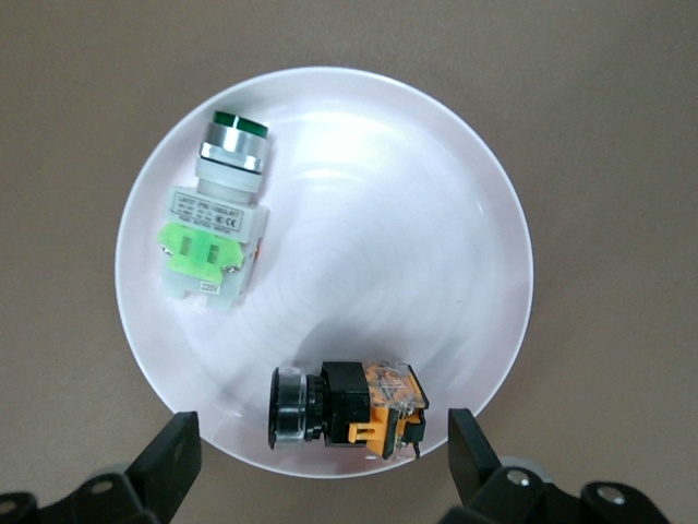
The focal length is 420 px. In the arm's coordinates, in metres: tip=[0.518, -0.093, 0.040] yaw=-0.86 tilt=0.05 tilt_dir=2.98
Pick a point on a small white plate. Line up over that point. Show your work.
Small white plate: at (396, 259)
Where the gripper would land: (327, 396)
Error right in the picture ≈ 0.031 m
Error up in the picture ≈ 0.055 m
Picture right, in the arm's axes = (cos(yaw), sin(yaw)) = (cos(-0.86), sin(-0.86)) = (0.652, -0.758)
Picture up, in the arm's axes = (-sin(yaw), cos(yaw)) = (0.758, 0.652)
Move = error right · picture right + error up · picture up = 0.031 · (0.652, -0.758) + 0.055 · (0.758, 0.652) = (0.062, 0.012) m
Goal = tip + move = (0.518, -0.093) + (0.062, 0.012) = (0.580, -0.081) m
Distance to move = √(0.062² + 0.012²) = 0.063 m
Lined up before moving (within 0.02 m)? 0.063 ≥ 0.02, so no
